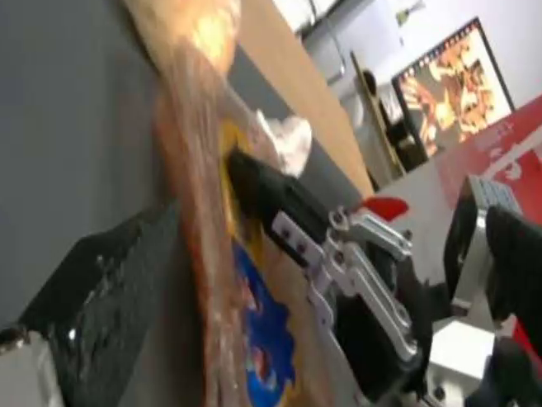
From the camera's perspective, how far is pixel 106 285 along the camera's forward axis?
9.1cm

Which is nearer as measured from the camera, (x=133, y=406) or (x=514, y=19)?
(x=133, y=406)

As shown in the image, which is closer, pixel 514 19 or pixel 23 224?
pixel 23 224

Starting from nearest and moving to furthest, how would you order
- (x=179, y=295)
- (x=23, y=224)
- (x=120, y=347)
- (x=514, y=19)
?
(x=120, y=347) < (x=23, y=224) < (x=179, y=295) < (x=514, y=19)

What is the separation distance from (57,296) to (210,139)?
14.0 centimetres

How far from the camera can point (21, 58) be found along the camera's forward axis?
0.591 ft

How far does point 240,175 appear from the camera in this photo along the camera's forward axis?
219 millimetres

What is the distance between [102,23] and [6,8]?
0.061 metres

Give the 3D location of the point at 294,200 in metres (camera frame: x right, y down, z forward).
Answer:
(0.013, -0.001, 0.209)

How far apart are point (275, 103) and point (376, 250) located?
0.954 ft

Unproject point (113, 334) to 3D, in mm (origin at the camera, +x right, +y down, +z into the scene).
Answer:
(-36, 23, 95)

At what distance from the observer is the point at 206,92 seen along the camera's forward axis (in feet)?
0.772

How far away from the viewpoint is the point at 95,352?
0.285ft

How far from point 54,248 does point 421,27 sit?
381.4 centimetres

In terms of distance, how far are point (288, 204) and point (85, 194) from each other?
0.094 meters

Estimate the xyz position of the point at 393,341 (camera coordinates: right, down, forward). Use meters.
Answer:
(0.057, 0.048, 0.180)

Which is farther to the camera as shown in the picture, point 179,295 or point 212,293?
point 179,295

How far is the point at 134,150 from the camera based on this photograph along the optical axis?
22.1cm

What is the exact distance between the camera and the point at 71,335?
7.8 cm

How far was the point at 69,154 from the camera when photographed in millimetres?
182

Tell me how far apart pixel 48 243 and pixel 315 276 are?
0.118m

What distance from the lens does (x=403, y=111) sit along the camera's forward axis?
1533mm

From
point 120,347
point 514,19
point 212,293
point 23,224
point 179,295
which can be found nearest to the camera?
point 120,347
